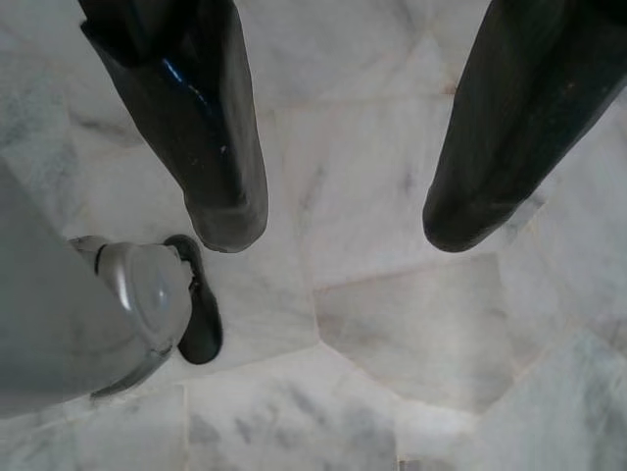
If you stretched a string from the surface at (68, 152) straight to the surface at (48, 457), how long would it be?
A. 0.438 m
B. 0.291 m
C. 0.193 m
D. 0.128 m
A. 0.438 m
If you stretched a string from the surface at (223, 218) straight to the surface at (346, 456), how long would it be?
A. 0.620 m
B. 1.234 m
A. 0.620 m
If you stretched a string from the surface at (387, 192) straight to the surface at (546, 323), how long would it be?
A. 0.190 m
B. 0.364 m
B. 0.364 m
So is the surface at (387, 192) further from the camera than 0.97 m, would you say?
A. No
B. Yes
A. No
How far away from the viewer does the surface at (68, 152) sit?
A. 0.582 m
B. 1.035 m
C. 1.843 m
A. 0.582 m
